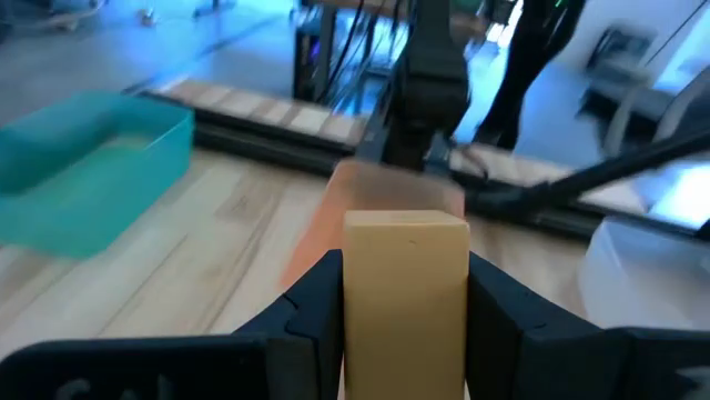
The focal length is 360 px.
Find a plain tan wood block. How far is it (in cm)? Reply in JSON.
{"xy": [405, 246], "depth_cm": 8.2}
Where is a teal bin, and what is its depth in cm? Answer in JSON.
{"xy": [94, 155], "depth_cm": 40.6}
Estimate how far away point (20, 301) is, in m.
0.27
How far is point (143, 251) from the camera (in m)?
0.32
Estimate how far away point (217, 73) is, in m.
2.59
